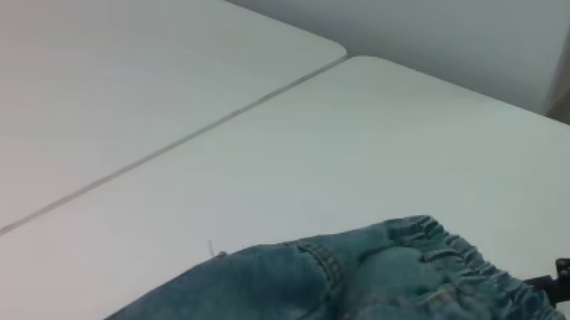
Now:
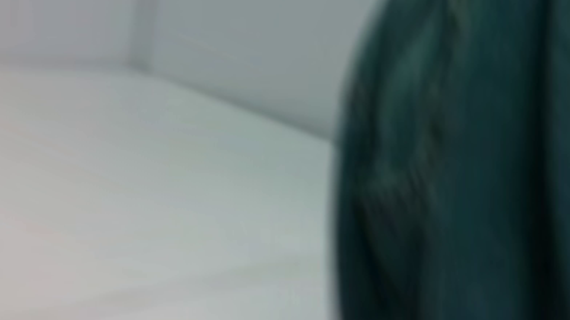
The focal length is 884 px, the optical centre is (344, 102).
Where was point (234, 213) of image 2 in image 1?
[70, 96]
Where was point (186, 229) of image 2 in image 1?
[24, 128]
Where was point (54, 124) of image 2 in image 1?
out of view
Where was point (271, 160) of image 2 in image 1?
[95, 9]
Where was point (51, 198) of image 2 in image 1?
out of view
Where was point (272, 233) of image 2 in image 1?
[114, 118]
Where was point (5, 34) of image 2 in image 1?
out of view
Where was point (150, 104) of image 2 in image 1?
out of view
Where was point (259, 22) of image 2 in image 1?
out of view
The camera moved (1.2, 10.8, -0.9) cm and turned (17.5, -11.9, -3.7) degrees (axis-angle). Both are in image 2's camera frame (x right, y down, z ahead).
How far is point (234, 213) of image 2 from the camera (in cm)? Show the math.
Match in image 1: (70, 96)
Lens distortion: small
Corrected for the turn = (70, 96) rotated by (-17.5, 11.9, 3.7) degrees = (248, 357)
Disparity in y = 357 − 213 = 144 px
Pixels from centre = 357 − 102 = 255 px
Depth = (focal length × move down − pixels from centre × move ahead) / disparity = (884 × 10.8 − 255 × (-0.9)) / 144 = (9547.2 − (-229.5)) / 144 = 9776.7 / 144 = 67.9 cm
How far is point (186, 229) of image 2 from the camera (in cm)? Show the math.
Match in image 1: (24, 128)
Lens distortion: small
Corrected for the turn = (24, 128) rotated by (-17.5, 11.9, 3.7) degrees = (200, 386)
Disparity in y = 386 − 229 = 157 px
Pixels from centre = 386 − 102 = 284 px
Depth = (focal length × move down − pixels from centre × move ahead) / disparity = (884 × 10.8 − 284 × (-0.9)) / 157 = (9547.2 − (-255.6)) / 157 = 9802.8 / 157 = 62.4 cm
